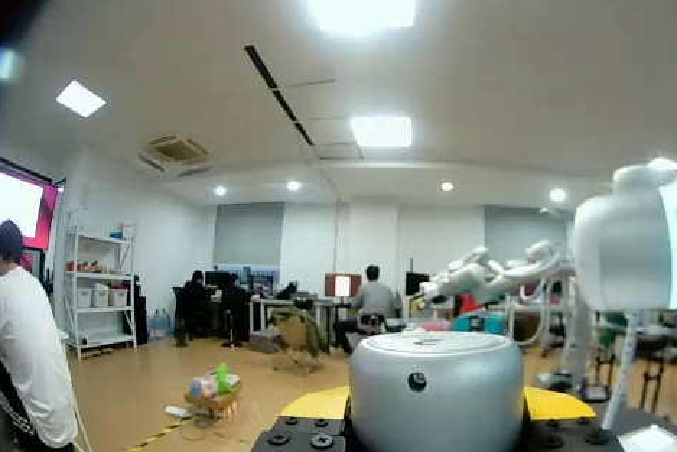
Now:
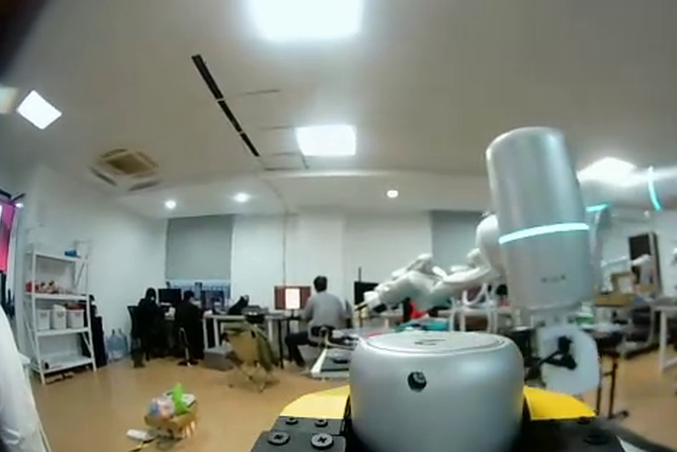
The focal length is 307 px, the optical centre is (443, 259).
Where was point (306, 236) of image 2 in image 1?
[359, 225]
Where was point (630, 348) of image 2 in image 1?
[674, 354]
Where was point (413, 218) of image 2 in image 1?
[467, 212]
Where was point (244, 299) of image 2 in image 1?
[293, 285]
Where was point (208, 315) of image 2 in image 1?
[255, 299]
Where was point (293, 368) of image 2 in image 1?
[340, 355]
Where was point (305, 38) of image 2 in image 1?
[362, 30]
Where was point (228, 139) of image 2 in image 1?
[282, 128]
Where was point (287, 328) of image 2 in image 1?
[336, 315]
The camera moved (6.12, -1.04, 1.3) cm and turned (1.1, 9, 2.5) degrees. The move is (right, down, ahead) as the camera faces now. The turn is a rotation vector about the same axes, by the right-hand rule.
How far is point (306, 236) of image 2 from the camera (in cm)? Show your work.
Same point in image 1: (359, 225)
Lens distortion: too large to triangulate
Estimated depth ~ 438.2 cm
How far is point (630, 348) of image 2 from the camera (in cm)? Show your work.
Same point in image 1: (674, 354)
Lens distortion: too large to triangulate
Estimated depth ~ 346.1 cm
